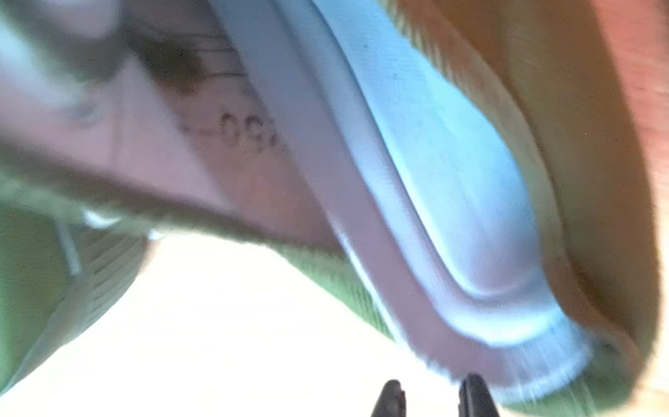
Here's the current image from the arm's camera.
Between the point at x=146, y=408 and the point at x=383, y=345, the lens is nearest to the point at x=383, y=345.
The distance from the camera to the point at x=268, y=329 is 20.1 centimeters.
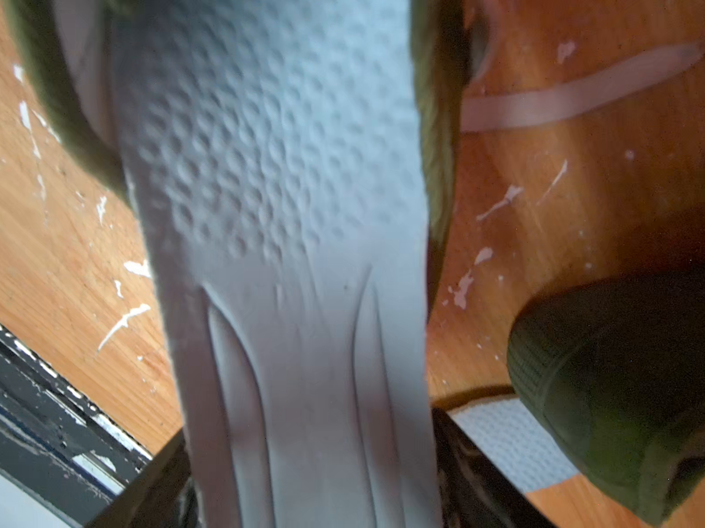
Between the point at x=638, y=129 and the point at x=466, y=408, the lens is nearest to the point at x=638, y=129.
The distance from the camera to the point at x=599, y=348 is 12.6 centimeters.
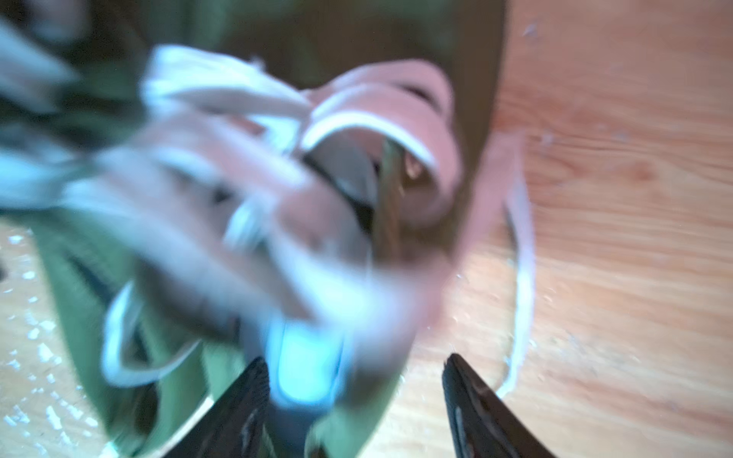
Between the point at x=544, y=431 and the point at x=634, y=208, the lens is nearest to the point at x=634, y=208.
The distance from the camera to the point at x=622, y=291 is 13.3 centimeters.
